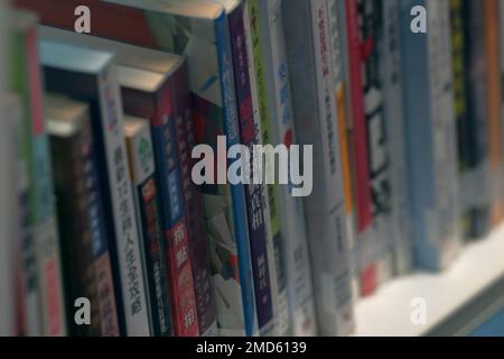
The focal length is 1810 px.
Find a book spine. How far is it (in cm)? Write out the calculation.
Position in the image: (244, 247)
Edge pixels: (220, 18), (255, 332)
Apparent span = sqrt((255 - 220)^2 + (332 - 18)^2) = 316 px
Physical span: about 21.1 cm
Depth = focal length * physical span / apparent span = 1810 * 21.1 / 316 = 120.9 cm
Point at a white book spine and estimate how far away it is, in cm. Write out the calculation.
Position in the image: (123, 206)
Edge pixels: (108, 67), (139, 334)
Apparent span = sqrt((139 - 108)^2 + (334 - 67)^2) = 269 px
Physical span: about 17.0 cm
Depth = focal length * physical span / apparent span = 1810 * 17.0 / 269 = 114.4 cm
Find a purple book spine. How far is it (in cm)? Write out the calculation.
Position in the image: (251, 190)
Edge pixels: (235, 10), (264, 331)
Apparent span = sqrt((264 - 235)^2 + (331 - 10)^2) = 322 px
Physical span: about 21.5 cm
Depth = focal length * physical span / apparent span = 1810 * 21.5 / 322 = 120.9 cm
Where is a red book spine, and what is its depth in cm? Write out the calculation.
Position in the image: (174, 218)
Edge pixels: (162, 88), (187, 334)
Apparent span = sqrt((187 - 162)^2 + (334 - 88)^2) = 247 px
Physical span: about 16.2 cm
Depth = focal length * physical span / apparent span = 1810 * 16.2 / 247 = 118.7 cm
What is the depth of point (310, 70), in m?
1.218
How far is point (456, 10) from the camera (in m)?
1.373
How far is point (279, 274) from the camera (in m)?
1.256
